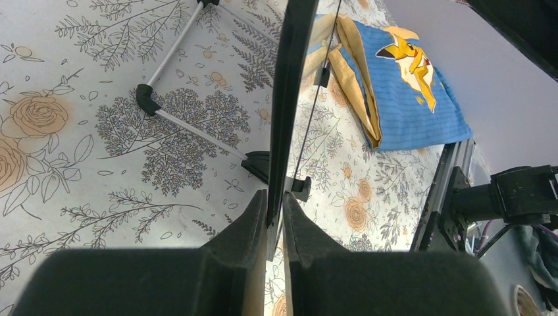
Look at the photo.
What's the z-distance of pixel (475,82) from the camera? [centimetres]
roughly 68.5 cm

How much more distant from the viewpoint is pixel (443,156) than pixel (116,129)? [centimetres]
roughly 38.6 cm

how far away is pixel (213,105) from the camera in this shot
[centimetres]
roughly 26.0 cm

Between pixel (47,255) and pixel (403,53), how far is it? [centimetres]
roughly 58.7 cm

